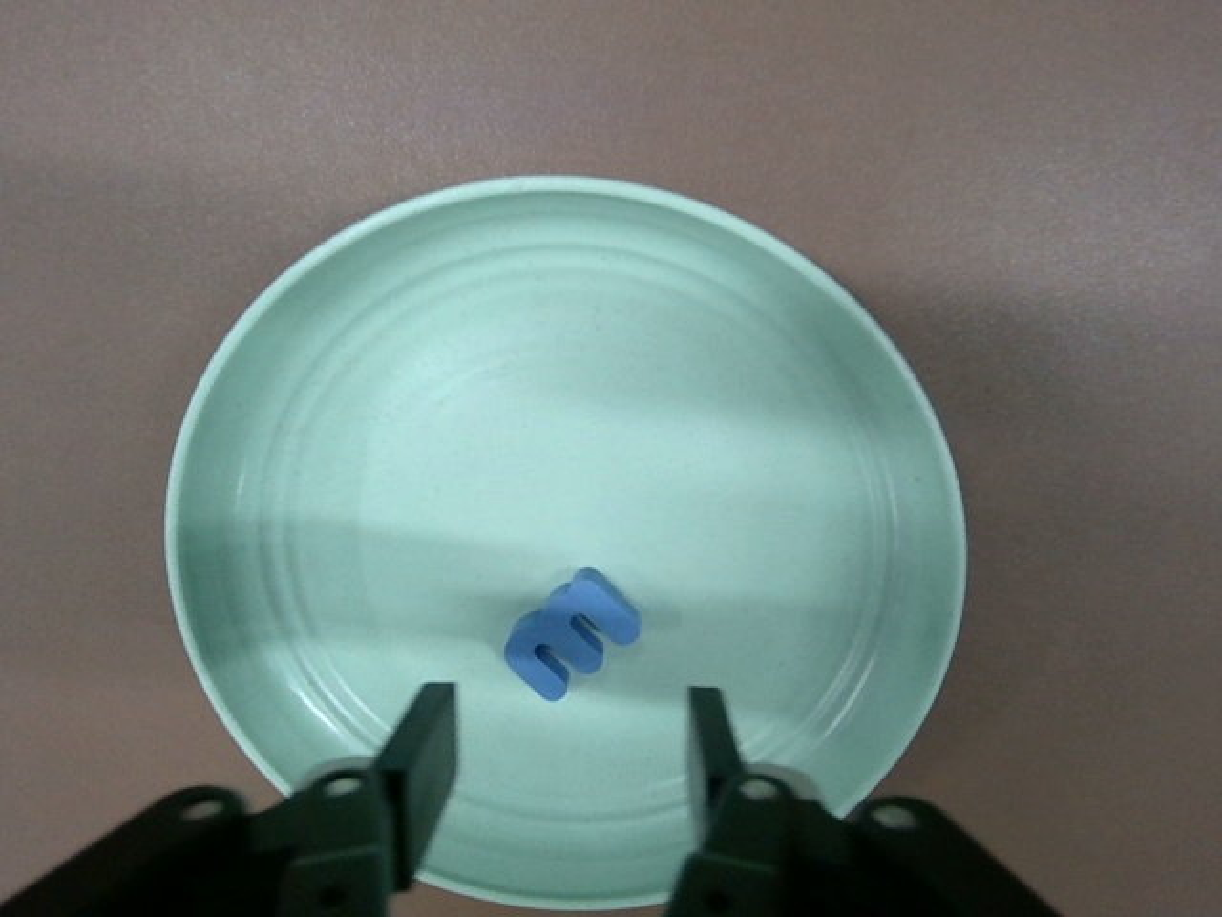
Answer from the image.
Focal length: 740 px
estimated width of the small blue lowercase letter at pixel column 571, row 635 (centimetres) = 2.5
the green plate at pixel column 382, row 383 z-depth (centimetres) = 19.2
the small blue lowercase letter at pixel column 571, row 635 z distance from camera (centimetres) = 20.5
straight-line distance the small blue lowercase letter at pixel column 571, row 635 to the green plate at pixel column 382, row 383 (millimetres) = 85
